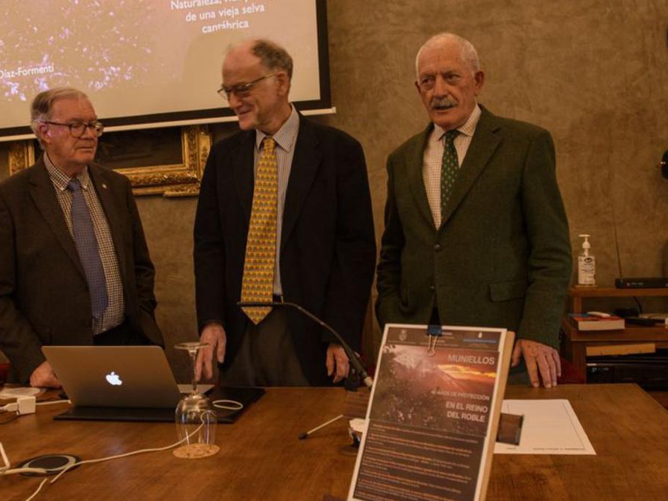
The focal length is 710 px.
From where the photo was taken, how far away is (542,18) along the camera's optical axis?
3.17 meters

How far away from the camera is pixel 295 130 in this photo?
7.44 ft

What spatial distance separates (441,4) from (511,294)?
1.75 m

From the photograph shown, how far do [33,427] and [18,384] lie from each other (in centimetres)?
60

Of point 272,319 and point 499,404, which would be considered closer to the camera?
point 499,404

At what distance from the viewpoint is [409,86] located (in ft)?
10.8

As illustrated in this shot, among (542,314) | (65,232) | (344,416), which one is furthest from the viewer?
(65,232)

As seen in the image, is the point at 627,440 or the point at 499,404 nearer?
the point at 499,404

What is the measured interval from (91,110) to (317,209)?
912mm

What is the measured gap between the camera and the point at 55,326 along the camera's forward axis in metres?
2.33

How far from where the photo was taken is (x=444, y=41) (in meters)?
2.06

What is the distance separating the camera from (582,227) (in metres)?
3.19

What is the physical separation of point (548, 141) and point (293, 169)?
753mm

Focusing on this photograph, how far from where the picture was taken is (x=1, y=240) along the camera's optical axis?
2326mm

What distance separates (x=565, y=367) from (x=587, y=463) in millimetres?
1353

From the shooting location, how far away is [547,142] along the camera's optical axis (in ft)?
6.66

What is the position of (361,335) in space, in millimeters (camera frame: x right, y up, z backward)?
(84, -264, -2234)

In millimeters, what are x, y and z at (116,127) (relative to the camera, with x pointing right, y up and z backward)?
(-1047, 592, -3376)

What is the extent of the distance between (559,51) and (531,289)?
163 centimetres

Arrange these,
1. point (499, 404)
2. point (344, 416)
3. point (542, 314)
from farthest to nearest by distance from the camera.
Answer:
point (542, 314), point (344, 416), point (499, 404)

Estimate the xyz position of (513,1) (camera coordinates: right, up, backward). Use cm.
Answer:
(79, 110, -318)

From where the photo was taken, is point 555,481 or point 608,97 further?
point 608,97

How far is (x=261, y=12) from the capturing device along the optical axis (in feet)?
10.6
